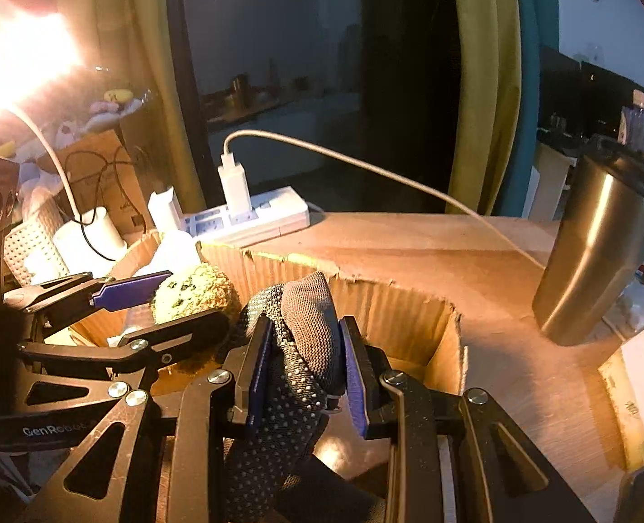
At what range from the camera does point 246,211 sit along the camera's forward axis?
0.324 metres

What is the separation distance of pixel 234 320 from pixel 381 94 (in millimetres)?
660

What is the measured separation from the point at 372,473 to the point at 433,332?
0.318ft

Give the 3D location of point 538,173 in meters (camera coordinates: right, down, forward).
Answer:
(0.764, -0.293, 0.721)

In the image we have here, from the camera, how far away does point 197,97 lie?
1.582 feet

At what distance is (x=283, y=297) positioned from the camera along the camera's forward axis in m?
0.131

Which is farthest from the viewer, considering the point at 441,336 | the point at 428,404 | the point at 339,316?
the point at 339,316

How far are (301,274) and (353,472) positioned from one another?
0.438 feet

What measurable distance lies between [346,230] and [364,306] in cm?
16.8

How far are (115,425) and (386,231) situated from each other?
1.033 ft

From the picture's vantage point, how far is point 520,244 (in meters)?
0.282

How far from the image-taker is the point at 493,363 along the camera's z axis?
180 mm

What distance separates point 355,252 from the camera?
298 mm

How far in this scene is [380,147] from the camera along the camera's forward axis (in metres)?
0.678

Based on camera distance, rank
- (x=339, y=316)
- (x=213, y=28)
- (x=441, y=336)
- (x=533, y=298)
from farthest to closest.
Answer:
(x=213, y=28) > (x=533, y=298) > (x=339, y=316) > (x=441, y=336)

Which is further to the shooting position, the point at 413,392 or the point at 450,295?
the point at 450,295

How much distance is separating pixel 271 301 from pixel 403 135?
26.86 inches

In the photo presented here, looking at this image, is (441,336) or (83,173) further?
(83,173)

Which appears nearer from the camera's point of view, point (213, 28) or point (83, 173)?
point (83, 173)

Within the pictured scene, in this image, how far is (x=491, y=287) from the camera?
0.782 ft

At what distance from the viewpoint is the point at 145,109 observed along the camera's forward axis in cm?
32.2

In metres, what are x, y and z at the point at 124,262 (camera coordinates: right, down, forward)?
(-0.176, 0.002, 0.204)

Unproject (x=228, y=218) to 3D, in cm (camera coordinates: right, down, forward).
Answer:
(-11.3, -5.1, 32.0)
